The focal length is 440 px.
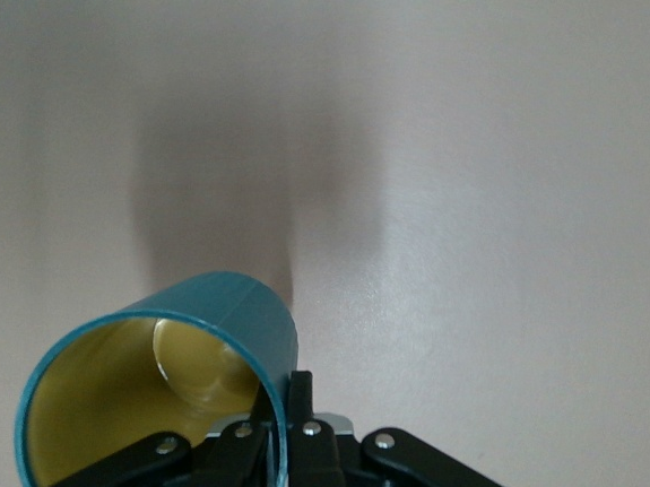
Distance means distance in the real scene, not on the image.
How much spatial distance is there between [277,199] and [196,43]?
9.5cm

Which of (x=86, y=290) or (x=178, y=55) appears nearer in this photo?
(x=178, y=55)

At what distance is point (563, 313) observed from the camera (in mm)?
252

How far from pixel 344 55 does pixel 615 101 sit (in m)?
0.147

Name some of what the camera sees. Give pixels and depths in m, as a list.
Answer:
- cup [166, 388]: 0.204 m

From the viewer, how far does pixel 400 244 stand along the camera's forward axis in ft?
0.814

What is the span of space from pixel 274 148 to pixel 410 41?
0.093 m

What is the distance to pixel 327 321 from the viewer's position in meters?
0.256

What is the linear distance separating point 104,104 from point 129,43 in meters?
0.036

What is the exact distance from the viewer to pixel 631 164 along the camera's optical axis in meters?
0.239

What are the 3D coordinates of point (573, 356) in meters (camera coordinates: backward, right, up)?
(-0.256, 0.144, -0.066)

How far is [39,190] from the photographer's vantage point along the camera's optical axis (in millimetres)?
247

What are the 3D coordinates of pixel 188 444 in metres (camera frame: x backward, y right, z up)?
(-0.112, -0.035, -0.052)

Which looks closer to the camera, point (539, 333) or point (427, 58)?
point (427, 58)

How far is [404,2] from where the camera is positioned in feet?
0.749

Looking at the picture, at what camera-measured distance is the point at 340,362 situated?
0.852 ft

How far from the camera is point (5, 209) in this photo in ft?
0.819
